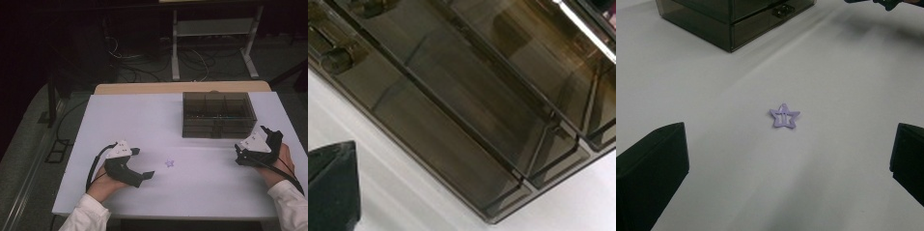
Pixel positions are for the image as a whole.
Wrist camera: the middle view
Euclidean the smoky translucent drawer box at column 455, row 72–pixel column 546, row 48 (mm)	38
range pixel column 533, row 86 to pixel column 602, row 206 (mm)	149
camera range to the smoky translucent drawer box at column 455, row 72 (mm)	141
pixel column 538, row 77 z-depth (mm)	128
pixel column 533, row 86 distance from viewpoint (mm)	131
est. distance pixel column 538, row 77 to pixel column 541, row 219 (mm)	102
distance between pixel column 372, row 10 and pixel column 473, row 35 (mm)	39
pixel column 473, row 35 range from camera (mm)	131
